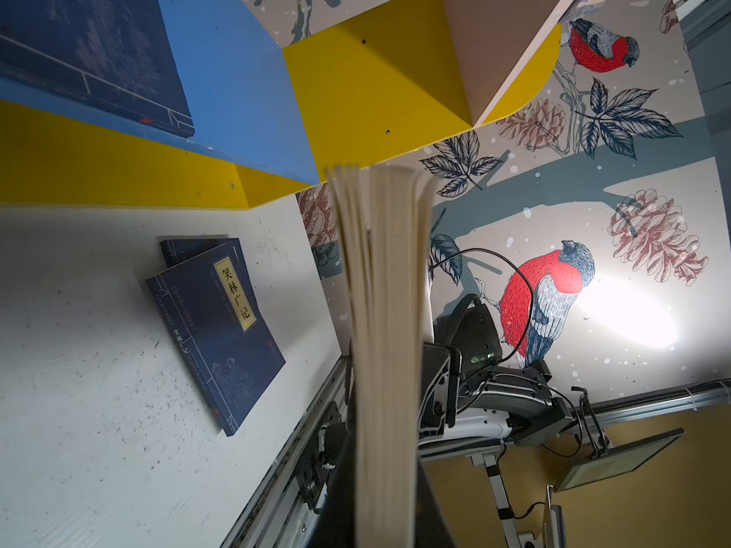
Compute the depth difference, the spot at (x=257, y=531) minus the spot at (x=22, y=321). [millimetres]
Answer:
159
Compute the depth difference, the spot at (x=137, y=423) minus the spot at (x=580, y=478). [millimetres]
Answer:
-473
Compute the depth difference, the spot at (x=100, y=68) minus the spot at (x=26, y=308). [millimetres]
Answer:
-79
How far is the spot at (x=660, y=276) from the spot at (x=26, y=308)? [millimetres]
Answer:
1042
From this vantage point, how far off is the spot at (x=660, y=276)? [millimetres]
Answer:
695
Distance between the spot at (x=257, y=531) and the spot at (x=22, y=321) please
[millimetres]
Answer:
323
